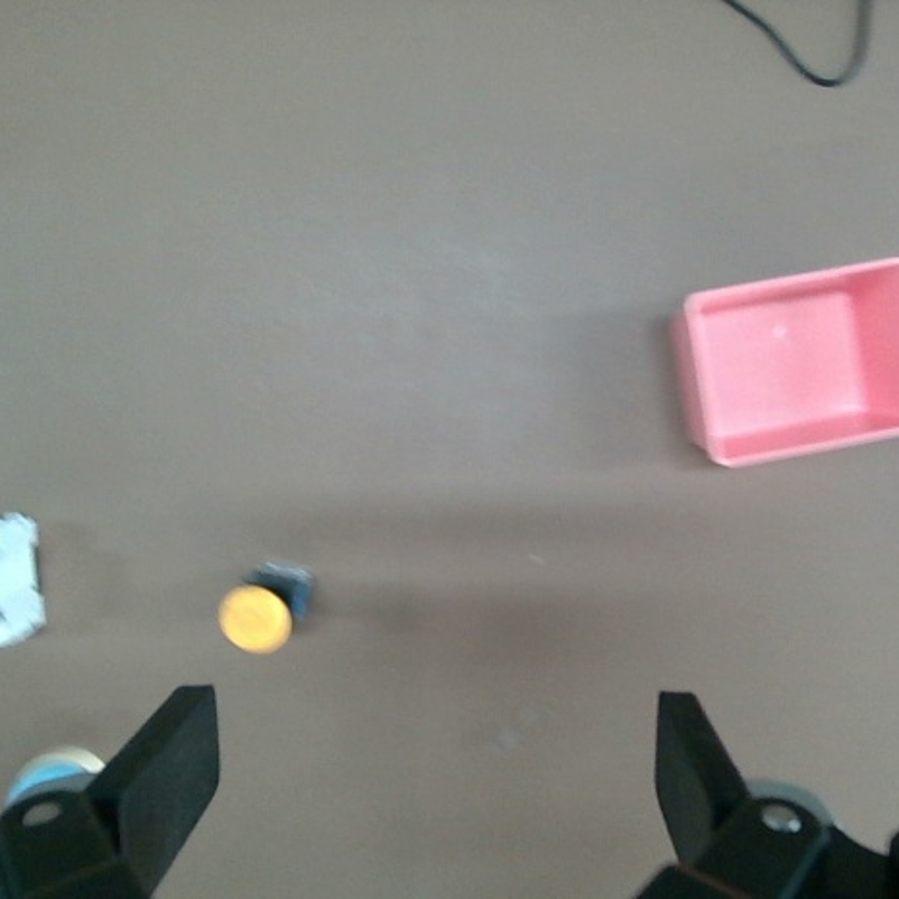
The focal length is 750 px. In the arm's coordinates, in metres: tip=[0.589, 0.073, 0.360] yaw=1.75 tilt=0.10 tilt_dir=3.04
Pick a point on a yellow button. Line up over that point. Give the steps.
Yellow button: pixel (254, 619)
Going straight down, the gripper lands at: (460, 510)
Gap right in the picture ≈ -0.127 m
Gap up in the picture ≈ -0.056 m
Picture right, in the arm's axes = (cos(yaw), sin(yaw)) = (cos(1.75), sin(1.75)) = (-0.178, 0.984)
Picture up, in the arm's axes = (-sin(yaw), cos(yaw)) = (-0.984, -0.178)
Move = gap right × picture right + gap up × picture up = -0.127 × (-0.178, 0.984) + (-0.056) × (-0.984, -0.178) = (0.078, -0.115) m
New position = tip + move = (0.589, 0.073) + (0.078, -0.115) = (0.667, -0.042) m
Distance to move = √(0.078² + (-0.115)²) = 0.139 m
Lined up already (within 0.02 m)? 0.139 ≥ 0.02, so no
